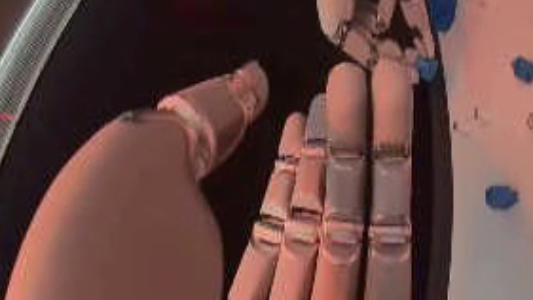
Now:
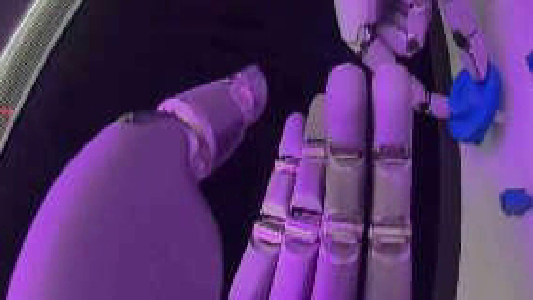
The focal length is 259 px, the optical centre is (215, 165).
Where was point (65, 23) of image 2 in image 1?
[62, 26]
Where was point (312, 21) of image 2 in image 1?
[307, 19]
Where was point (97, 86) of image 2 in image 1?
[96, 88]
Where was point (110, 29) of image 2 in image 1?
[108, 30]
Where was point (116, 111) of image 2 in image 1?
[115, 110]
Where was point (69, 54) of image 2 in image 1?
[67, 56]
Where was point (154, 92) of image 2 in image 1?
[153, 90]
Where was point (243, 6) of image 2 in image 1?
[240, 5]
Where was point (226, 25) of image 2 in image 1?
[223, 25]
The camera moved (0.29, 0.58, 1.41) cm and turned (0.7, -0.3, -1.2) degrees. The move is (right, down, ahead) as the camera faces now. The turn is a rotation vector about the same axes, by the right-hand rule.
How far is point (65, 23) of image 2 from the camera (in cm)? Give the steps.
In image 1: (62, 26)
Lens distortion: too large to triangulate
Depth by eye ≈ 115.9 cm
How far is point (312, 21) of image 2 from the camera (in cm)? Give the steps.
In image 1: (307, 19)
Lens distortion: too large to triangulate
Depth by eye ≈ 74.2 cm
